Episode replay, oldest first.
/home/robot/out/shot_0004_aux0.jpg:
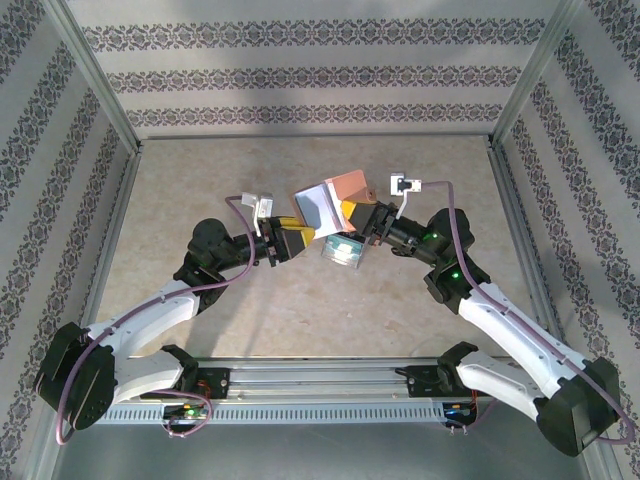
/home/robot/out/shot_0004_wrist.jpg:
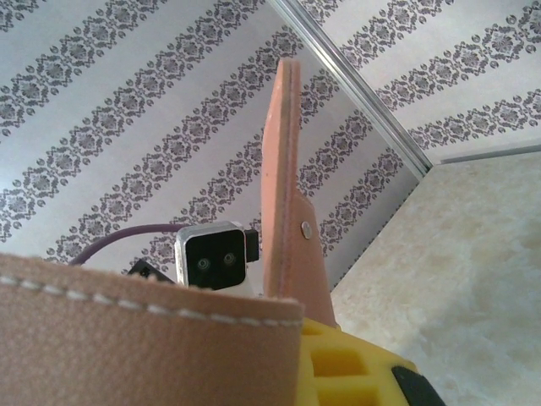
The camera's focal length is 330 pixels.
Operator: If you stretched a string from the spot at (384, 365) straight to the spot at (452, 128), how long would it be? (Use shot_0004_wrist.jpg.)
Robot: 0.805 m
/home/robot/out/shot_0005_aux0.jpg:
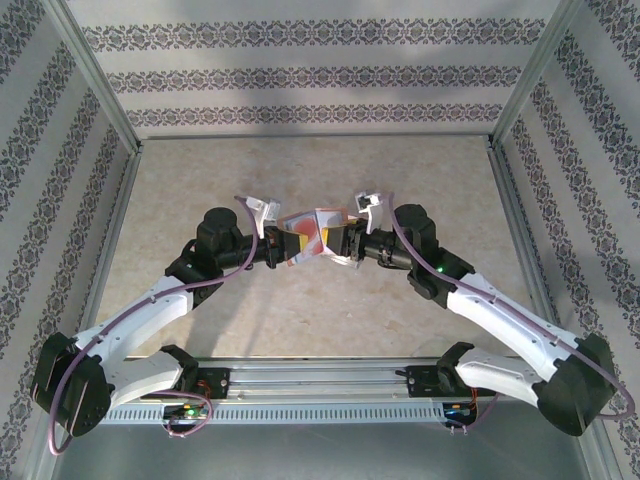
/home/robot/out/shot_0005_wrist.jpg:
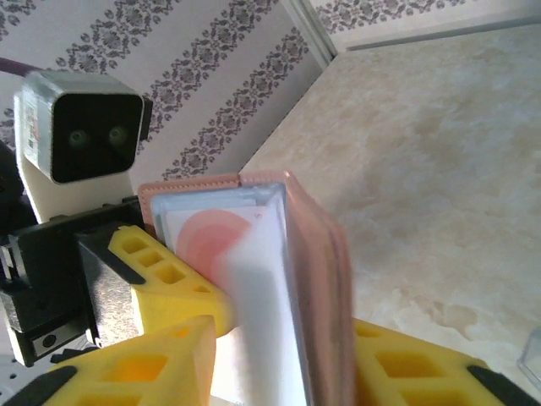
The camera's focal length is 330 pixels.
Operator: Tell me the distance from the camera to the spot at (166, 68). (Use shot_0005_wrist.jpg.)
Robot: 0.657 m
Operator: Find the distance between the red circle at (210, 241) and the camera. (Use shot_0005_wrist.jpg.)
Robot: 0.131 m
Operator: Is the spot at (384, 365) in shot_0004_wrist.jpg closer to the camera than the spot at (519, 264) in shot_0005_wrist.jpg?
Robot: yep
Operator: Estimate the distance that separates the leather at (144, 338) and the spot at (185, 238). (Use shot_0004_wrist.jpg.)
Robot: 0.169 m
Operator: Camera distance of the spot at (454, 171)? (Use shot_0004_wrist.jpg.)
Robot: 0.755 m
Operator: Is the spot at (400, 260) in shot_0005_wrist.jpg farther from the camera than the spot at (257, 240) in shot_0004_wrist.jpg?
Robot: yep
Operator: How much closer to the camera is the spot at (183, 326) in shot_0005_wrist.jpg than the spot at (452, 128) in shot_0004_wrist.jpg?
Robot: 0.657 m
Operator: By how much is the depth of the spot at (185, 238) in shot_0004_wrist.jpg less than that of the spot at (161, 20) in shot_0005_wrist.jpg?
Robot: 0.419 m
